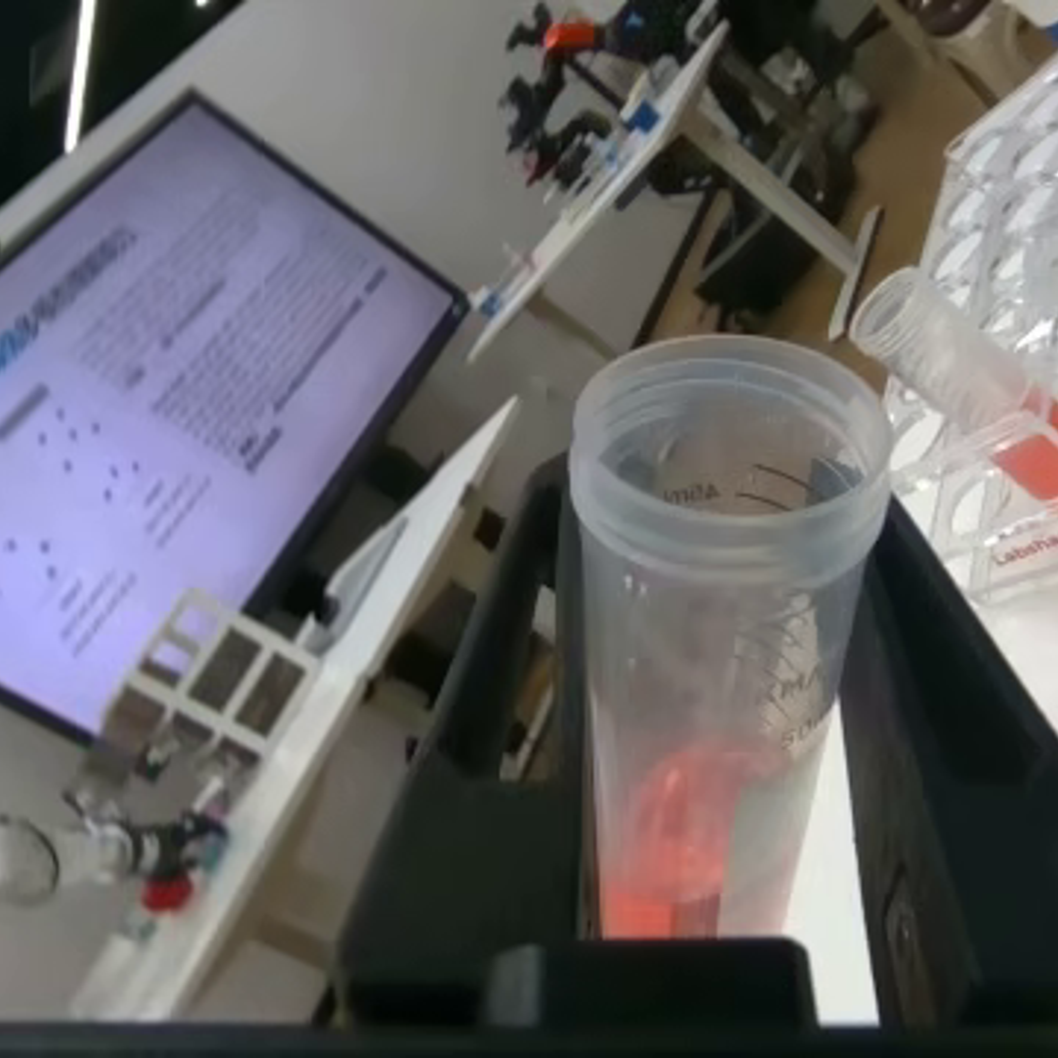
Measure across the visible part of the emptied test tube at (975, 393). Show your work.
Real span: about 2.9 cm
Edge pixels: (950, 421), (1010, 357)
Span in pixels = sqrt((1010 - 950)^2 + (421 - 357)^2) = 88 px
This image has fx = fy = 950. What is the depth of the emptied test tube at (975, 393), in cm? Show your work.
Distance = focal length * real span / span in pixels = 950 * 2.9 / 88 = 31.3 cm
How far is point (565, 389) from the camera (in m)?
4.111
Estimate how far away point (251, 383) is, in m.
2.974
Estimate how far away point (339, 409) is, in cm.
310.5
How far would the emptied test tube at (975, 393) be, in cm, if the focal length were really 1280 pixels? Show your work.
Distance = focal length * real span / span in pixels = 1280 * 2.9 / 88 = 42.2 cm
